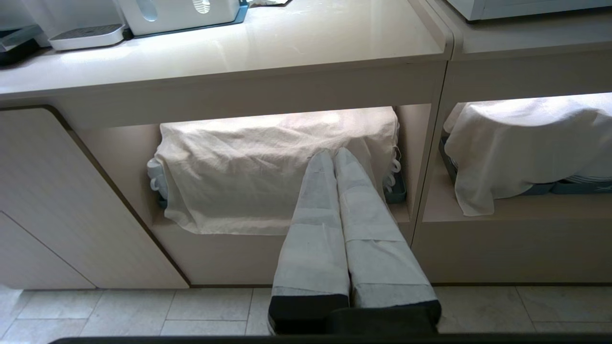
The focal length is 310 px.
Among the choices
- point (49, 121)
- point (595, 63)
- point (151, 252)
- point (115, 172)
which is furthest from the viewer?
point (151, 252)

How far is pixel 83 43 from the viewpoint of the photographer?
816 millimetres

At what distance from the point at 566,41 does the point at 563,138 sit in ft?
1.178

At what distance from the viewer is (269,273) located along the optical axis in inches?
45.11

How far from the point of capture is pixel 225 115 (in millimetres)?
677

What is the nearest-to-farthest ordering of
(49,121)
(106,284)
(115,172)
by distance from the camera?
(49,121)
(115,172)
(106,284)

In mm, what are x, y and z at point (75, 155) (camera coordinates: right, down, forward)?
(-572, -53, 772)

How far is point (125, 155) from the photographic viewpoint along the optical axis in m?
0.890

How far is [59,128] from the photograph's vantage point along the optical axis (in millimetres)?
716

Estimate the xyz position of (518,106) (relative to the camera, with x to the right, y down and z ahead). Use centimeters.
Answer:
(56.0, -18.4, 81.9)

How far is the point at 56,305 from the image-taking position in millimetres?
1331

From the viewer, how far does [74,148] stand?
756mm

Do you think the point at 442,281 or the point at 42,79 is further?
the point at 442,281

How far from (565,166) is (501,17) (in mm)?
486

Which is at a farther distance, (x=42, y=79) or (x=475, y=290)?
(x=475, y=290)

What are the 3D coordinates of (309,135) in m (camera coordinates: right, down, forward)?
(0.009, -0.120, 0.932)

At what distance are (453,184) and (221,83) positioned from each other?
762 millimetres

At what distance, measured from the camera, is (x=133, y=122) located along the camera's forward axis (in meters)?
0.699

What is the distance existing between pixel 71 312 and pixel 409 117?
1526 millimetres

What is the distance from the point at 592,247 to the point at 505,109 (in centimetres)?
54.1

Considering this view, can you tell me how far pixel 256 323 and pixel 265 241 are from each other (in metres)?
0.381

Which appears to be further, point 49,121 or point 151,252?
point 151,252

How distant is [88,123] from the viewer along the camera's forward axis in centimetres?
71.7
